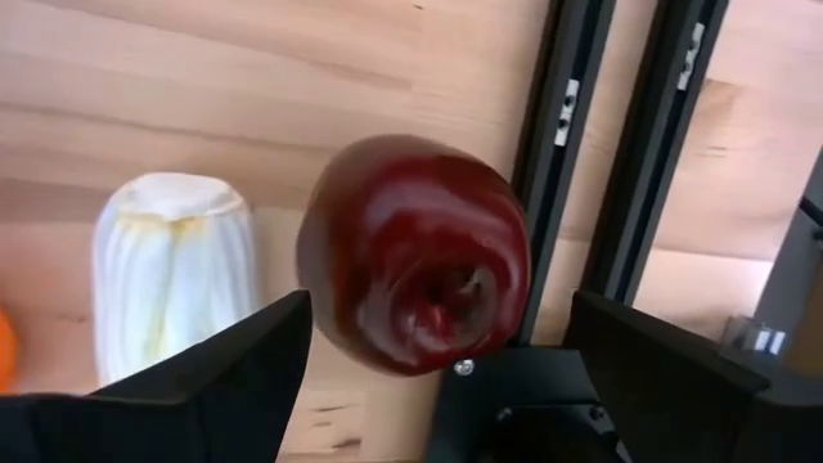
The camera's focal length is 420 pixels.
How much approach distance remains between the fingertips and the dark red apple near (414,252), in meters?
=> 0.008 meters.
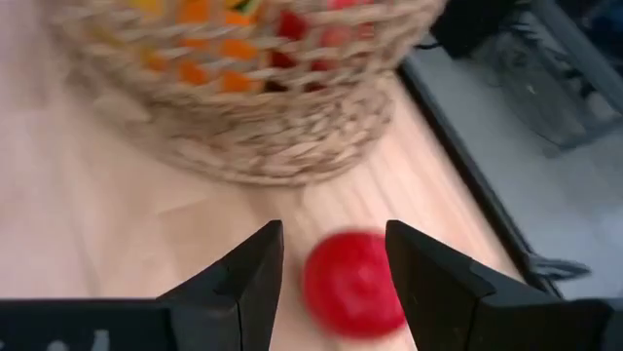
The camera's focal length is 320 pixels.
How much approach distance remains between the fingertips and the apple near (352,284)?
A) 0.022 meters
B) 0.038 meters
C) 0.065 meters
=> C
